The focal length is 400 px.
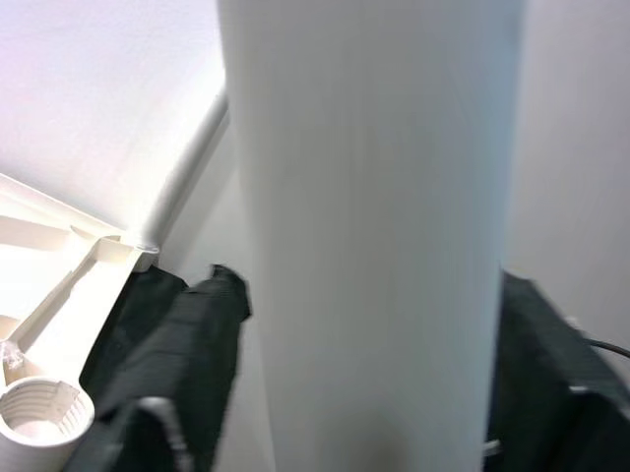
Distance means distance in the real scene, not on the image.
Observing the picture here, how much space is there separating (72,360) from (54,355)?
14 millimetres

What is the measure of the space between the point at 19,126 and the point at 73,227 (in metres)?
0.145

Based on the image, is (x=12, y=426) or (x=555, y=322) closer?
(x=555, y=322)

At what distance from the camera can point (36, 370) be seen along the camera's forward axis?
274 mm

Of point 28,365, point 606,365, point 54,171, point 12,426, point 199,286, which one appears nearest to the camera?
point 606,365

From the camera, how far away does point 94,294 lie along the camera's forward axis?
401 millimetres

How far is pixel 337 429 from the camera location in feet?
0.216

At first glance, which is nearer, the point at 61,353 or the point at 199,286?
the point at 199,286

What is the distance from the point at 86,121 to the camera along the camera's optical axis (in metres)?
0.511

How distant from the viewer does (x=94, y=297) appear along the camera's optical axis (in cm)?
39.6

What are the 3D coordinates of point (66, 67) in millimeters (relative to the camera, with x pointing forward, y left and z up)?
(489, 315, 212)

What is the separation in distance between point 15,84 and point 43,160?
94 mm

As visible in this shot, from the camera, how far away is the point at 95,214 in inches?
21.51

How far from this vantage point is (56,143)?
0.508m

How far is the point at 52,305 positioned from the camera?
359 mm

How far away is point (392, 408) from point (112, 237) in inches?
21.51

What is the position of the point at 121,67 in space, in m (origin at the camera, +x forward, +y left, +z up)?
(0.505, 0.254, 0.218)

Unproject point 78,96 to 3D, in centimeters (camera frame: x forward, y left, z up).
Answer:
(50.1, 30.7, 17.9)

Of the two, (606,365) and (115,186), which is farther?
(115,186)

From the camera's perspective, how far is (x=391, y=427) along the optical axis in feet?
0.207

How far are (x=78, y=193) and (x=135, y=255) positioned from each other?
0.394 ft

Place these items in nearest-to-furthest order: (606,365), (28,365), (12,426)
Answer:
(606,365)
(12,426)
(28,365)

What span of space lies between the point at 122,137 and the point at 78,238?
14.7 cm
